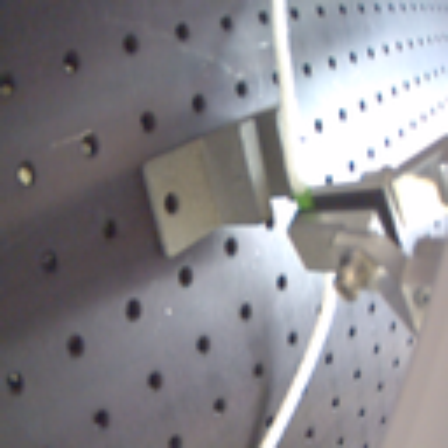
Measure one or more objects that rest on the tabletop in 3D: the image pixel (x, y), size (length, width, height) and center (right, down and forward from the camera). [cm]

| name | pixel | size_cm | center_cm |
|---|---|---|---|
| metal bracket | [208, 183] | [3.5, 2.9, 2.8] | [-0.7, -0.9, 13.8] |

